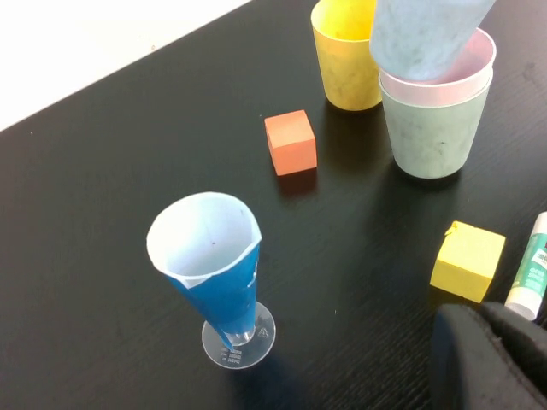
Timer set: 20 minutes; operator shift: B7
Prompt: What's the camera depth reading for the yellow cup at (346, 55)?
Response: Around 0.447 metres.

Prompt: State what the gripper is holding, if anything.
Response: Nothing that can be seen.

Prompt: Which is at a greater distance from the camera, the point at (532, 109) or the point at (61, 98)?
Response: Probably the point at (61, 98).

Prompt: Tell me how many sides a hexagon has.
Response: A hexagon has six sides.

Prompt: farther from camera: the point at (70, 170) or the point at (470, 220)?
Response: The point at (70, 170), it's more distant.

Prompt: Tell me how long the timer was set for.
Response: The timer was set for 20 minutes.

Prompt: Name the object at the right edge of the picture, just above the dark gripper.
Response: It is a small white and green tube that looks like a glue stick.

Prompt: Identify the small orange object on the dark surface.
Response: It is a small block shaped like a cube.

